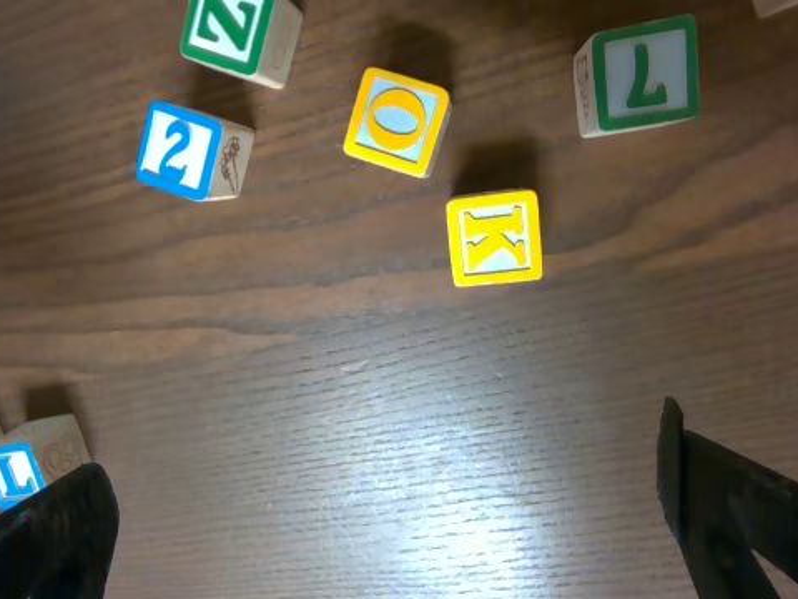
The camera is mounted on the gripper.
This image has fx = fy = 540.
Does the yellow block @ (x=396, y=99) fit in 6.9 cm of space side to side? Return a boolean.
True
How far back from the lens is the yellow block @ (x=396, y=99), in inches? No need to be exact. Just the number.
7
